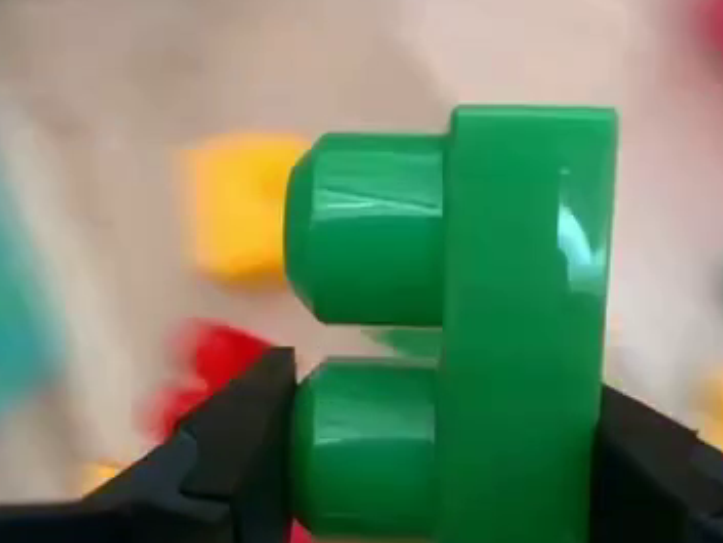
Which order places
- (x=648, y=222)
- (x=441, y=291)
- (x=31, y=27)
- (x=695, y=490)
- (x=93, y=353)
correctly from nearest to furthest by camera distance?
(x=695, y=490) → (x=441, y=291) → (x=648, y=222) → (x=93, y=353) → (x=31, y=27)

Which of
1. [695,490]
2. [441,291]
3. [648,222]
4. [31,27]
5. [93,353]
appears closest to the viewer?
[695,490]

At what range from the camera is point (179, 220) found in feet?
1.119

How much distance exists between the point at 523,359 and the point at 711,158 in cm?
24.6

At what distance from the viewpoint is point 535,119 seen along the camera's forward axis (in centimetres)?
7.9

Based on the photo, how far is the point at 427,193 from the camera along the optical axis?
0.085 metres

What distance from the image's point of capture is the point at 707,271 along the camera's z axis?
271 mm

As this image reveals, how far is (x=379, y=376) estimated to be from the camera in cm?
9.2

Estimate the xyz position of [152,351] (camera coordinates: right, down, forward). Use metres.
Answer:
(-0.102, 0.039, 0.325)

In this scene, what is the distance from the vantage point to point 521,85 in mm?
312

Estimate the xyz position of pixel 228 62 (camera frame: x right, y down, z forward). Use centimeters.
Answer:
(-7.2, -11.4, 35.9)

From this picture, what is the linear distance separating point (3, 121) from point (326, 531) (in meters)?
0.386

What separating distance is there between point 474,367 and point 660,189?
23.7 centimetres

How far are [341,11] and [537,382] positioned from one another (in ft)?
1.017

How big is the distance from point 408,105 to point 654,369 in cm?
16.4

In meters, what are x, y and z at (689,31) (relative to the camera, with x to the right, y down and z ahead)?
(0.149, -0.109, 0.298)

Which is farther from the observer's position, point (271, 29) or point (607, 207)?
point (271, 29)

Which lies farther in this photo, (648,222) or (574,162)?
(648,222)

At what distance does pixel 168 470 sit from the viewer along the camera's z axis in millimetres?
65

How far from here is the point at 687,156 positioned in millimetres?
284

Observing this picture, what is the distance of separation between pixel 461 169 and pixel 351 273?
20 millimetres

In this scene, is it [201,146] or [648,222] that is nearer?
[648,222]

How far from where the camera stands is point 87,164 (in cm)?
36.6
